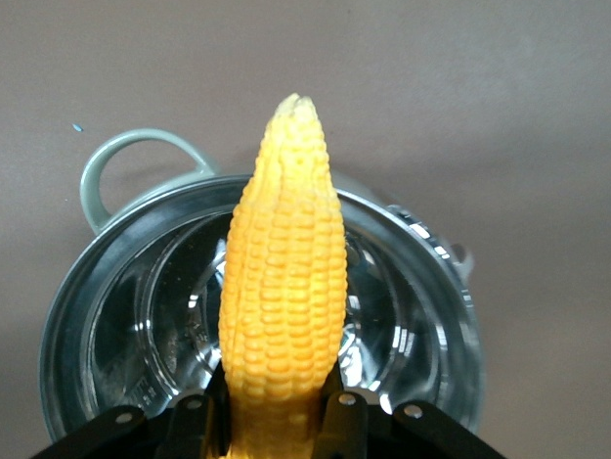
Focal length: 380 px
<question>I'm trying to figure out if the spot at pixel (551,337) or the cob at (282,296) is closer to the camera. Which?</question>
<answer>cob at (282,296)</answer>
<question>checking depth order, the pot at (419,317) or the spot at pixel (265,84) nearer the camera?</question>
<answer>pot at (419,317)</answer>
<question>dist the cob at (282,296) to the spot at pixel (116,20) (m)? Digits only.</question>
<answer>0.280</answer>
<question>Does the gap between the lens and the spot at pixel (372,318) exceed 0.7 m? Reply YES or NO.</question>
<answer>NO.</answer>
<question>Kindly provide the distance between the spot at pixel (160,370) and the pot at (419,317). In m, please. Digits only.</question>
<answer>0.187</answer>
